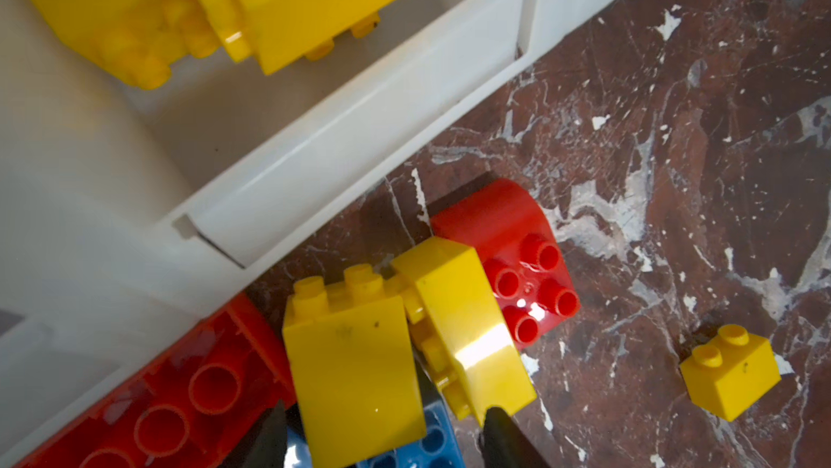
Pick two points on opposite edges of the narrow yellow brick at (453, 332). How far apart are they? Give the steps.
Real size: about 2.6 cm
Edge pixels: (418, 348), (501, 313)
Apparent size = sqrt((501 - 418)^2 + (348 - 313)^2) = 90 px
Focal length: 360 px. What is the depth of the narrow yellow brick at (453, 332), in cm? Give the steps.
Distance from the camera = focal length * real size / apparent size = 360 * 2.6 / 90 = 10.4 cm
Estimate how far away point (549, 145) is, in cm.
14.1
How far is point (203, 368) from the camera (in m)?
0.10
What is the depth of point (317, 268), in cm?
12.4
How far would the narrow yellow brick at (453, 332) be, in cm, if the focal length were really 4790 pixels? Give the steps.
Distance from the camera = focal length * real size / apparent size = 4790 * 2.6 / 90 = 138.4 cm
